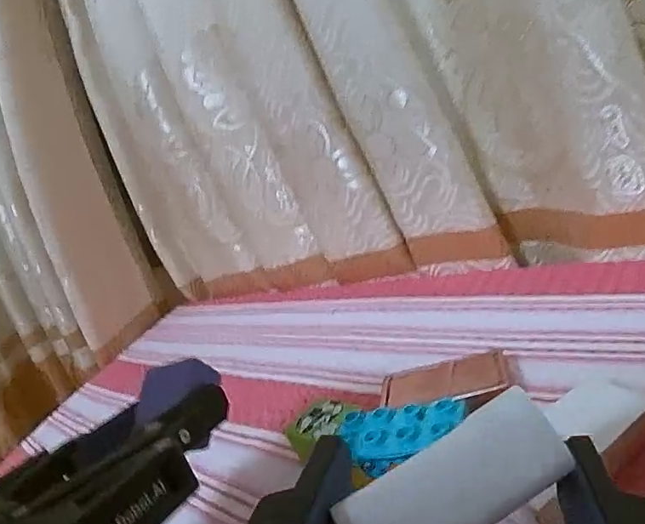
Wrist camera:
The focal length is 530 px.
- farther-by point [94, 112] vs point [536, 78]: 349mm
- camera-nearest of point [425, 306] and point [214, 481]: point [214, 481]
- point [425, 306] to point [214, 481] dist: 213mm
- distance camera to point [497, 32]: 339mm
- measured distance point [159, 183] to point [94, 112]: 192mm
